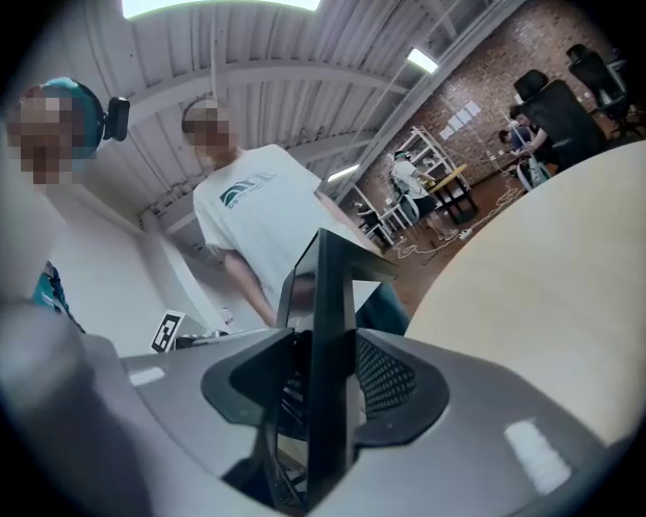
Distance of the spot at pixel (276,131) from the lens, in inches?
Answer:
The spot at pixel (276,131) sits about 77.6 in away.
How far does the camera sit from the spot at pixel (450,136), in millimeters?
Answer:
About 2355 mm from the camera.
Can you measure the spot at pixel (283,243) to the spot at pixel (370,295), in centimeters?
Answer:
Approximately 29.9 cm.
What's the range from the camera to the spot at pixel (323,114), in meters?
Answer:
About 2.170 m.
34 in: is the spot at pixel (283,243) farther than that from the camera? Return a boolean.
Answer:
False
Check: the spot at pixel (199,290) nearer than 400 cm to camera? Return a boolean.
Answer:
True
